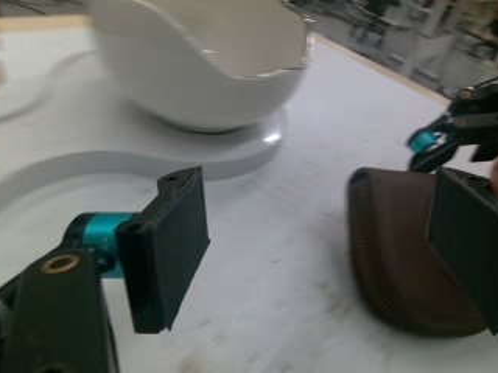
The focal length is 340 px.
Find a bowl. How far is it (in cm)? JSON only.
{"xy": [206, 58], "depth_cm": 16.5}
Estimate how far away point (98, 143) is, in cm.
18.8
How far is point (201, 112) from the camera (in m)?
0.19
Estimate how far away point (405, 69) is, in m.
3.15
